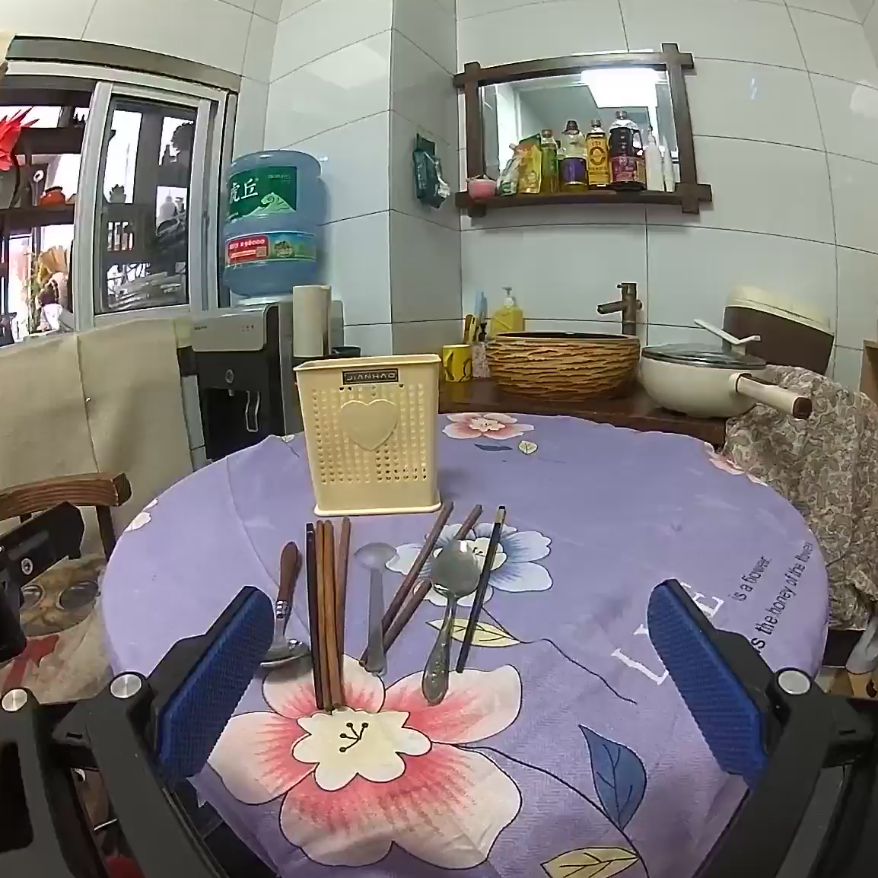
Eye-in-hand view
The grey spoon near <374, 604> is the goal: which vertical direction on screen gets the cream holder near <374, 436> there?
down
Reply with right or left: which side of the patterned metal spoon near <449, 611> is the wooden-handled spoon near <284, 618> on in the image?
left
Is the cream holder near <374, 436> less than 2 inches wide? Yes or no?
no
can you tell me if the cream holder near <374, 436> is down or up from the patterned metal spoon near <449, 611> in the picture?
up
For reaching the wooden-handled spoon near <284, 618>, does the cream holder near <374, 436> go up or down in the picture?
down
Would a robot that picked up the cream holder near <374, 436> and carried it to the wooden-handled spoon near <284, 618> need to move it farther from the camera or closer to the camera?
closer
